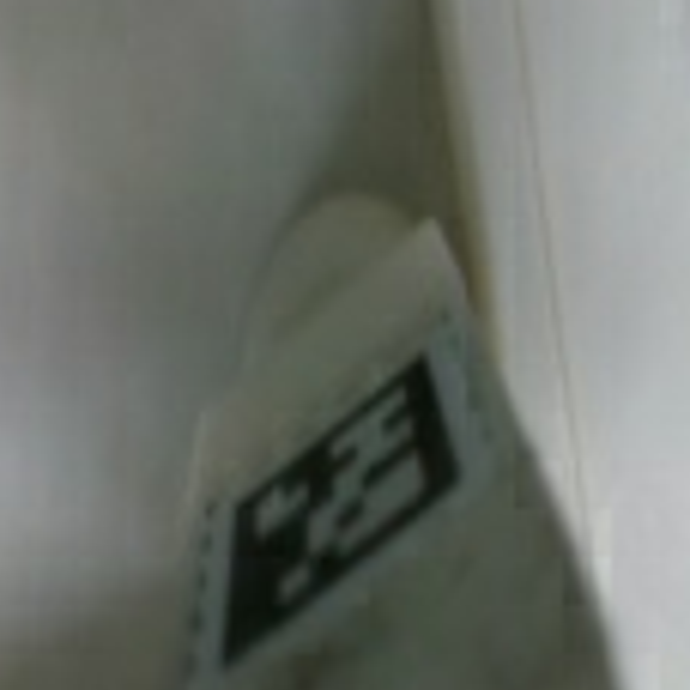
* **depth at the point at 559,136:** 116 millimeters.
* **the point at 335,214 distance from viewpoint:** 141 millimeters.
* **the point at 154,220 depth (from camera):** 141 millimeters.
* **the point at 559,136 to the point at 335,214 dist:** 37 millimeters.
